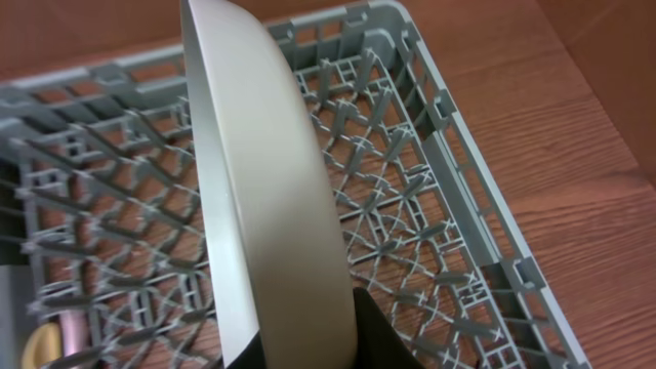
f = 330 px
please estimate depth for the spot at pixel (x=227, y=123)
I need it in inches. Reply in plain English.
Looking through the camera, the spot at pixel (x=227, y=123) is about 2.4 inches away.
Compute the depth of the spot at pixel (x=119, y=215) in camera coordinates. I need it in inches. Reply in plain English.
The scene depth at the spot at pixel (x=119, y=215) is 15.0 inches.
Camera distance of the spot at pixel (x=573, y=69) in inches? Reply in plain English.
The spot at pixel (x=573, y=69) appears at a camera distance of 19.9 inches.
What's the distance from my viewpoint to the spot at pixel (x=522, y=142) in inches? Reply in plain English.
From the lens, the spot at pixel (x=522, y=142) is about 18.1 inches away.
